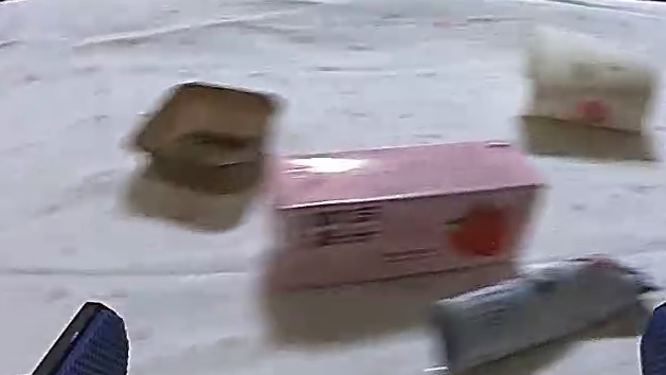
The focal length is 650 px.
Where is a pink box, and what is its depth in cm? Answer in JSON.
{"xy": [405, 217], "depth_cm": 28.3}
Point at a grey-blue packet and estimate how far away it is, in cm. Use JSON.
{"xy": [532, 318], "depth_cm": 27.0}
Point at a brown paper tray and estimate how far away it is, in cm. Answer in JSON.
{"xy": [209, 132], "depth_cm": 37.2}
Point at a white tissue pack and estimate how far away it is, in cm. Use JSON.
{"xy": [590, 90], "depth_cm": 39.9}
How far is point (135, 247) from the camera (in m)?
0.303
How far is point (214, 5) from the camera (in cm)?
49.8
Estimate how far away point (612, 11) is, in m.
0.561
